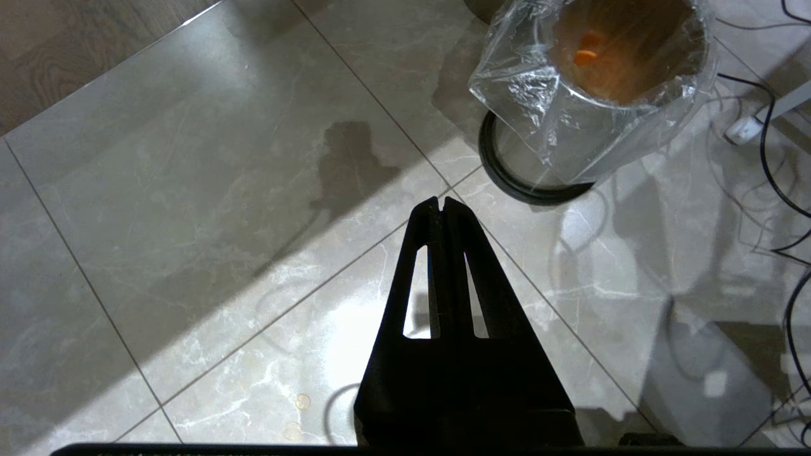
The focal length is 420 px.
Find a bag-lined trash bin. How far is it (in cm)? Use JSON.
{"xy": [592, 76], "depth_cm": 66.9}
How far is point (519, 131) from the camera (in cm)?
50.4
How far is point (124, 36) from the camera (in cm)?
88.0
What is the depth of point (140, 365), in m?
0.712
